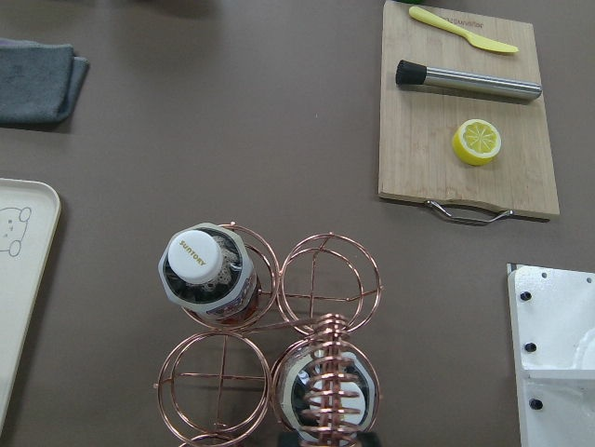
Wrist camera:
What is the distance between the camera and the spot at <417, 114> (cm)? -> 59.3 centimeters
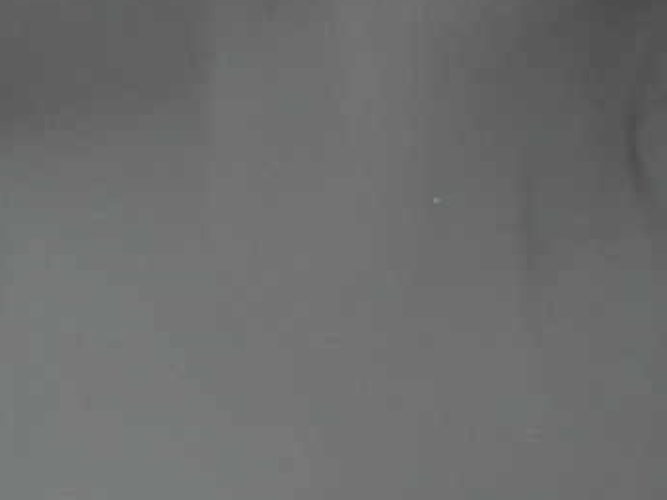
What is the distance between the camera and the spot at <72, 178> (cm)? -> 36.4 centimeters
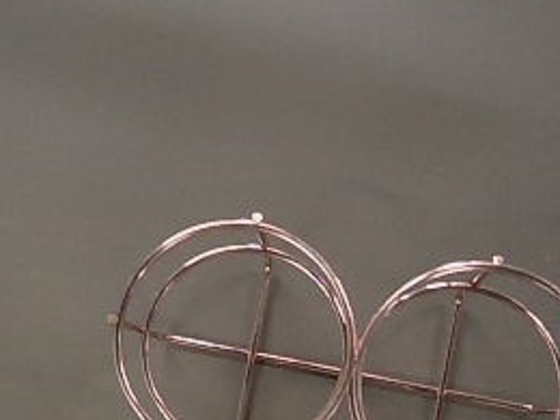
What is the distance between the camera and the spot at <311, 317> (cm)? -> 46.7 centimeters
